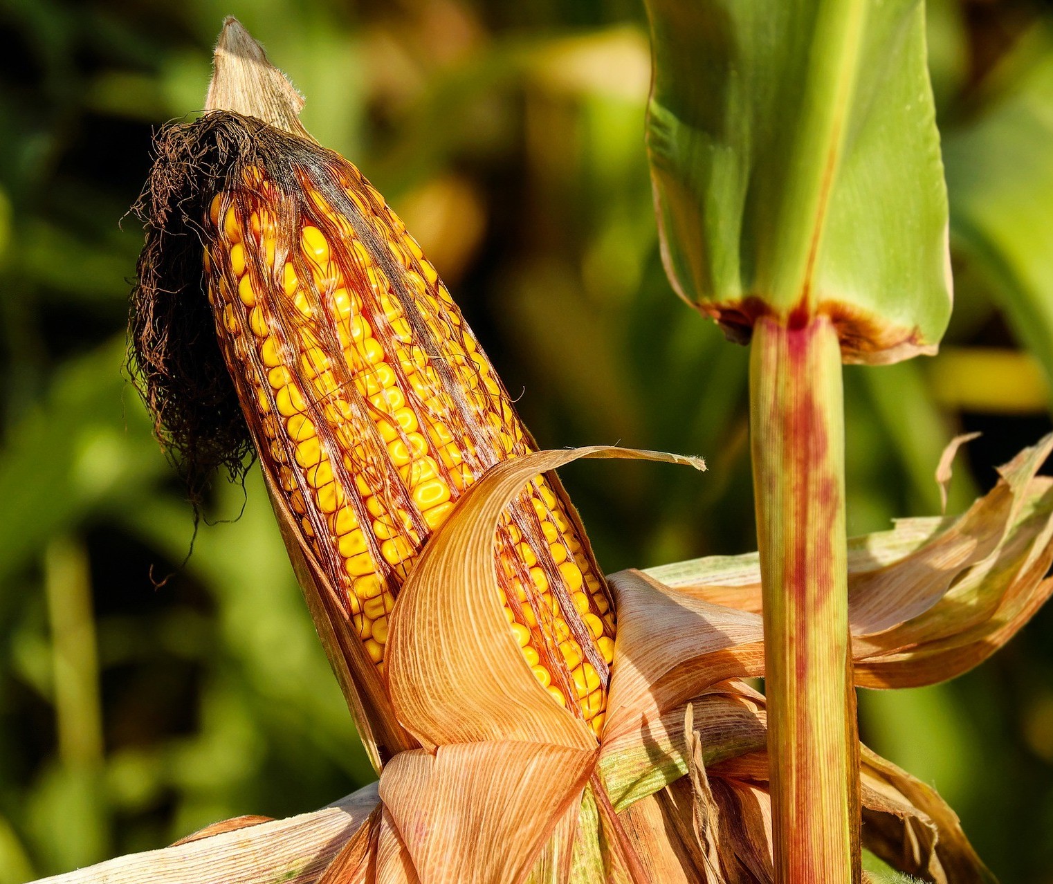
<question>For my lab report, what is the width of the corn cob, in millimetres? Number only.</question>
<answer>50</answer>
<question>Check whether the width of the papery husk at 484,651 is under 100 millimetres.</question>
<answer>yes</answer>
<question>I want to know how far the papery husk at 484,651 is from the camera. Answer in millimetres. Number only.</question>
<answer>307</answer>
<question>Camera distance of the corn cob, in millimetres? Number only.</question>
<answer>325</answer>
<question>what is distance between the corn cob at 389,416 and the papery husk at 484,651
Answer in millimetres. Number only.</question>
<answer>54</answer>
